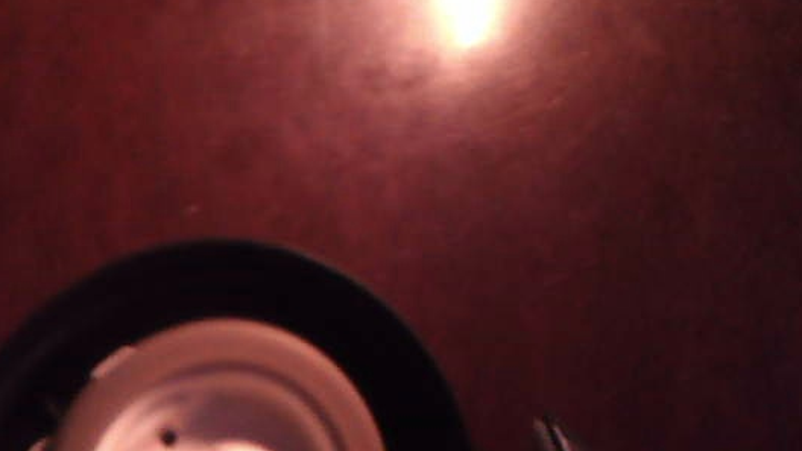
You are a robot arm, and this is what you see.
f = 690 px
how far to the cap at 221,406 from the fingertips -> 14 mm.
